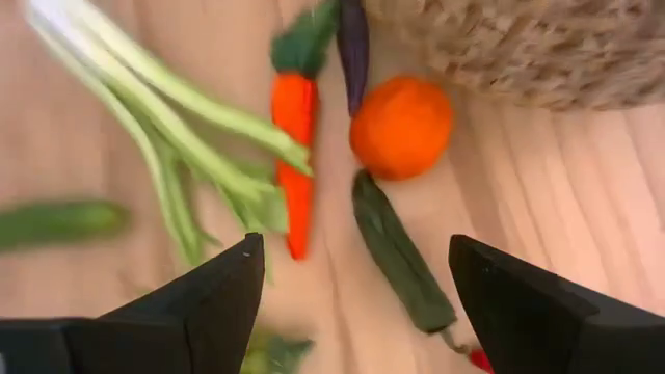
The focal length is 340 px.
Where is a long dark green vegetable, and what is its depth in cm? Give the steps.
Pixel: (396, 255)
Opposite edges: (354, 184), (441, 330)
Size in pixels = √((441 − 354)² + (330 − 184)²) = 170 px
Real size ≈ 12.9 cm
Depth = focal length × real size / size in pixels = 340 × 12.9 / 170 = 25.8 cm
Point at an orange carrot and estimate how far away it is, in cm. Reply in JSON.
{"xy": [294, 89], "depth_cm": 27.3}
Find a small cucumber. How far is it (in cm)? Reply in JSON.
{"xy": [43, 222], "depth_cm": 26.4}
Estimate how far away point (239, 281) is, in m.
0.081
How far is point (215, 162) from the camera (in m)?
0.250
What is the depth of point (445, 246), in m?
0.271
